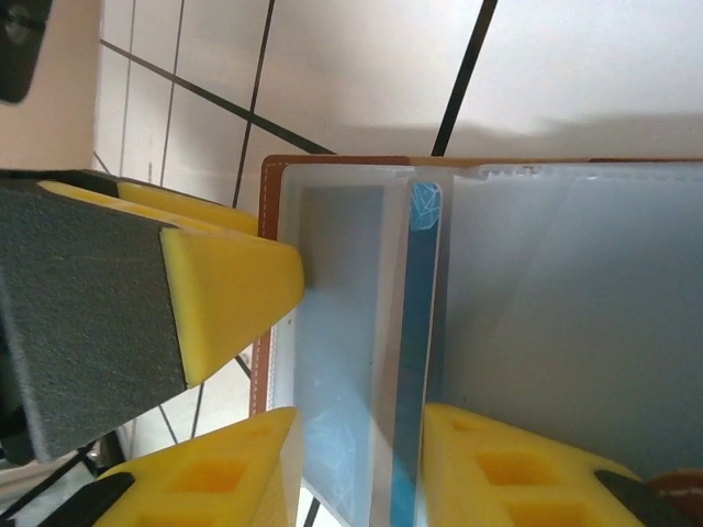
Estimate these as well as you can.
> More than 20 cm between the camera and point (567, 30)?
no
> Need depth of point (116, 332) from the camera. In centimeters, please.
About 8.7 cm from the camera.
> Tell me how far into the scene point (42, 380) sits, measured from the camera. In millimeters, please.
Close to 85 mm.
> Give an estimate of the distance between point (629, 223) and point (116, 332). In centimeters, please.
I get 9.6 cm.
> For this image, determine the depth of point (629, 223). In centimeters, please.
6.7 cm.
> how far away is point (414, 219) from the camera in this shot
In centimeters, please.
Point (414, 219) sits about 8.9 cm away.
